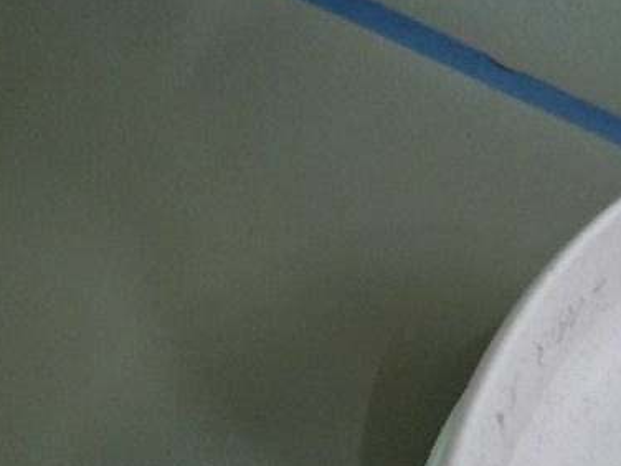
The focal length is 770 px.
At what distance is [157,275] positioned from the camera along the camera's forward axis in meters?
0.25

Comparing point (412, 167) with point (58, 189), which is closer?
point (58, 189)

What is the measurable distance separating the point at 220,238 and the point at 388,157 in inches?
2.53

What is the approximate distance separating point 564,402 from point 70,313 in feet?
0.50

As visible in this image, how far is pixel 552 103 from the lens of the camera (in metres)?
0.28

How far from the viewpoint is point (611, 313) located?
184mm

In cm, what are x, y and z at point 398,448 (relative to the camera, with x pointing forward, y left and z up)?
(27.5, -3.2, -7.8)

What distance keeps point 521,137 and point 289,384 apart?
0.12m

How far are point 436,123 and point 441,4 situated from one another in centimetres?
4.1

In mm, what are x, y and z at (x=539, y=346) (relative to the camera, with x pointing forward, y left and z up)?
(173, -53, -26)

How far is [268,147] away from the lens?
0.26 m

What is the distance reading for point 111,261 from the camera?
0.25 meters

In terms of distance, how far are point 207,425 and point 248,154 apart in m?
0.09

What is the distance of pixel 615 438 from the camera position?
0.615 feet

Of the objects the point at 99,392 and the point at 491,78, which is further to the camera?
the point at 491,78

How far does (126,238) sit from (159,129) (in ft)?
0.12

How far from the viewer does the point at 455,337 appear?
277 millimetres

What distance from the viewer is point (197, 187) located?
0.829 feet

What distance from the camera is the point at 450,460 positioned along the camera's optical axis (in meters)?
0.15

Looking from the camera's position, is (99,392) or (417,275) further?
(417,275)

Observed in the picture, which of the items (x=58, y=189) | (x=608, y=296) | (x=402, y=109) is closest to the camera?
(x=608, y=296)

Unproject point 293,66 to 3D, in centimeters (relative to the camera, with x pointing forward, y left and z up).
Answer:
(25.6, 0.6, 5.5)

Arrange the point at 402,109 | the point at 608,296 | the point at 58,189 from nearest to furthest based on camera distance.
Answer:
1. the point at 608,296
2. the point at 58,189
3. the point at 402,109
